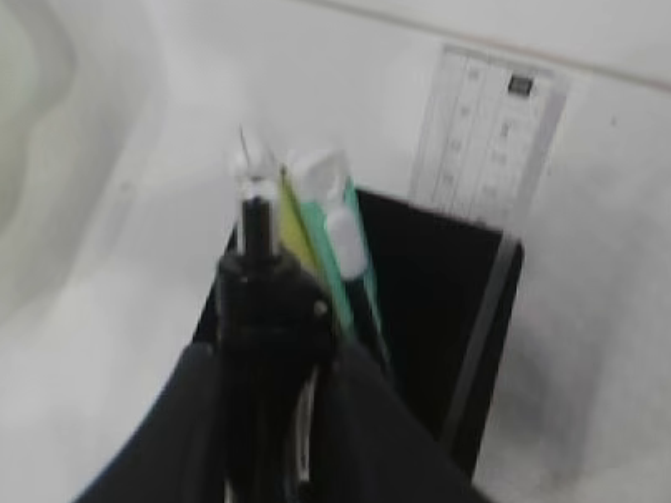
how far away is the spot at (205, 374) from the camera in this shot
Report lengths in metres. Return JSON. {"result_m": 0.105}
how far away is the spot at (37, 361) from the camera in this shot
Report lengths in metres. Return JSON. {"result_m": 0.316}
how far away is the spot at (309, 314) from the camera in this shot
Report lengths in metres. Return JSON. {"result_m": 0.111}
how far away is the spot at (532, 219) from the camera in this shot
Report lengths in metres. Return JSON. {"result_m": 0.321}
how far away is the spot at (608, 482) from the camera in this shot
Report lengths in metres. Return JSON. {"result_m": 0.290}
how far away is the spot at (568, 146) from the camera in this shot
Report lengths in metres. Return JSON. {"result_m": 0.329}
